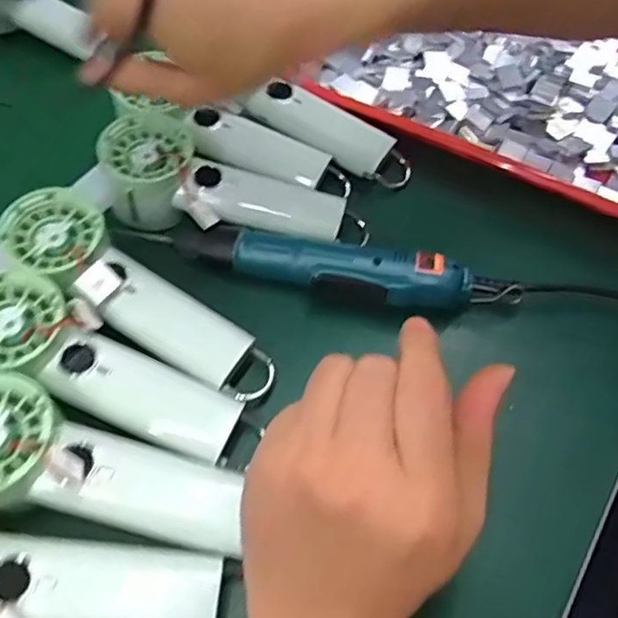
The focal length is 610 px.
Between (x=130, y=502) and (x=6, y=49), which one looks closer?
(x=130, y=502)

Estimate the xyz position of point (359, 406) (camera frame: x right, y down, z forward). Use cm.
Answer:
(1.9, 3.6, 23.2)

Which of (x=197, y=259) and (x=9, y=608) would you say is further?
(x=197, y=259)

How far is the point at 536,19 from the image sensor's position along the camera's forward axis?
328 millimetres

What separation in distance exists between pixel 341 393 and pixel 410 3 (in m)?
0.194

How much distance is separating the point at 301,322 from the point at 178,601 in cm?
18.9

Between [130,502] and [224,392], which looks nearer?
[130,502]

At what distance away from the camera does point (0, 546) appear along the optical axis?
1.046 ft

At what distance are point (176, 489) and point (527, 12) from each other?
0.321 metres

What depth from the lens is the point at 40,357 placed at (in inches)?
14.02

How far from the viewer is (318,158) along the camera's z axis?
18.45 inches

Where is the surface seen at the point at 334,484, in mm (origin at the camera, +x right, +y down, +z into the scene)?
(9, 62, 224)

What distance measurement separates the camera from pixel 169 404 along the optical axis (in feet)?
1.191

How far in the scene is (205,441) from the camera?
35.8 cm

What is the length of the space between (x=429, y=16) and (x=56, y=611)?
0.346 meters

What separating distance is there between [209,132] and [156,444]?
23.3cm

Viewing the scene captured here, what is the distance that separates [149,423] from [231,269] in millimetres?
124

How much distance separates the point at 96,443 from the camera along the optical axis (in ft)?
1.137

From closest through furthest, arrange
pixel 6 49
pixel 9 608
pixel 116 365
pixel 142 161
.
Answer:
pixel 9 608
pixel 116 365
pixel 142 161
pixel 6 49

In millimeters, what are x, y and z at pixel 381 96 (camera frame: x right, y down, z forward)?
(61, -179, 503)

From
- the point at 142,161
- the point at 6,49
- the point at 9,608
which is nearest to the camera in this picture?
the point at 9,608

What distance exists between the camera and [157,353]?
1.259 ft

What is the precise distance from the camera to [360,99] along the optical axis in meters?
0.500
